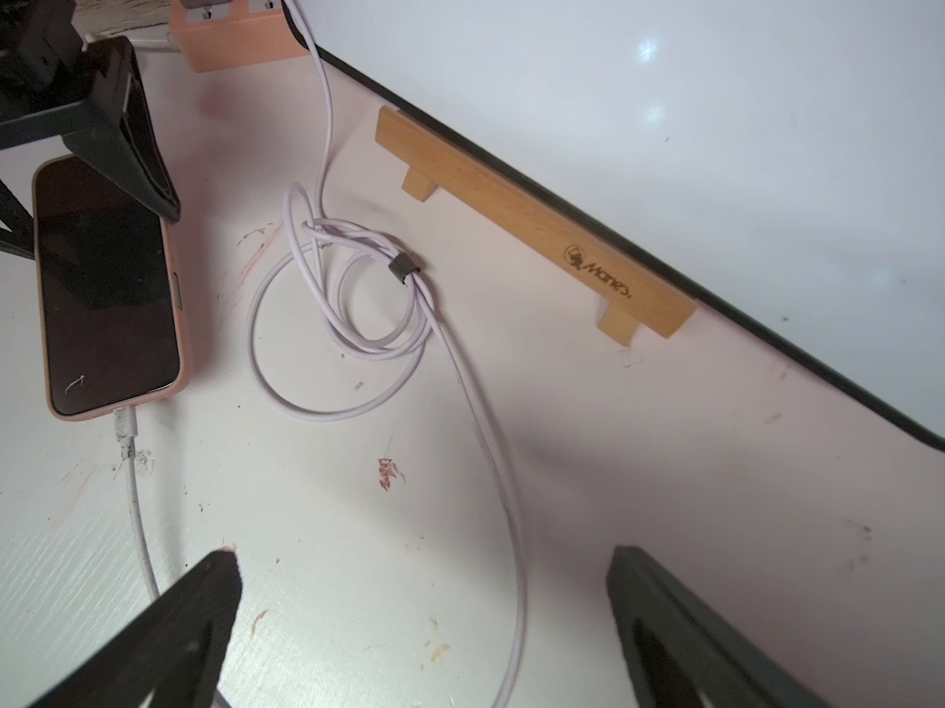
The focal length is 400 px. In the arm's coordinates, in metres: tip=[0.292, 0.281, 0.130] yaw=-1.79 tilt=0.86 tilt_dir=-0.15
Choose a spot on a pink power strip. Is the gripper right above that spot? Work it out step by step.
Pink power strip: at (238, 30)
Spot straight below the gripper: (438, 550)
Offset right in the picture: about -0.154 m
Offset up in the picture: about 0.351 m
Picture right, in the arm's axes = (cos(yaw), sin(yaw)) = (cos(-1.79), sin(-1.79)) = (-0.217, -0.976)
Picture up, in the arm's axes = (-sin(yaw), cos(yaw)) = (0.976, -0.217)
Move = offset right * picture right + offset up * picture up = -0.154 * (-0.217, -0.976) + 0.351 * (0.976, -0.217) = (0.376, 0.074) m
Target = tip + move = (0.292, 0.281) + (0.376, 0.074) = (0.668, 0.355) m
Distance to move = sqrt(0.376^2 + 0.074^2) = 0.383 m
Lined up (within 0.02 m)? 0.383 >= 0.02, so no
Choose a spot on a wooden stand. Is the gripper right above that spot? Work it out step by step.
Wooden stand: at (527, 220)
Spot straight below the gripper: (438, 550)
Offset right in the picture: about 0.050 m
Offset up in the picture: about 0.145 m
Picture right, in the arm's axes = (cos(yaw), sin(yaw)) = (cos(-1.79), sin(-1.79)) = (-0.217, -0.976)
Picture up, in the arm's axes = (-sin(yaw), cos(yaw)) = (0.976, -0.217)
Move = offset right * picture right + offset up * picture up = 0.050 * (-0.217, -0.976) + 0.145 * (0.976, -0.217) = (0.131, -0.080) m
Target = tip + move = (0.292, 0.281) + (0.131, -0.080) = (0.423, 0.201) m
Distance to move = sqrt(0.131^2 + (-0.080)^2) = 0.153 m
Lined up (within 0.02 m)? 0.153 >= 0.02, so no
